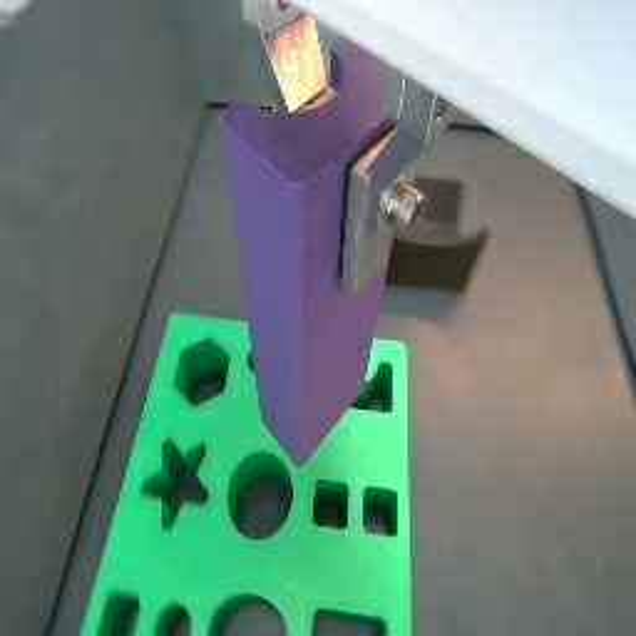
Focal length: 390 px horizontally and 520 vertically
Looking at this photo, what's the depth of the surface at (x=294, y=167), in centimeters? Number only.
11.4
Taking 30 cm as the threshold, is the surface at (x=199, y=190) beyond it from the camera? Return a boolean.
True
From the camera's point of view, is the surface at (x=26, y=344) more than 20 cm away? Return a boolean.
True
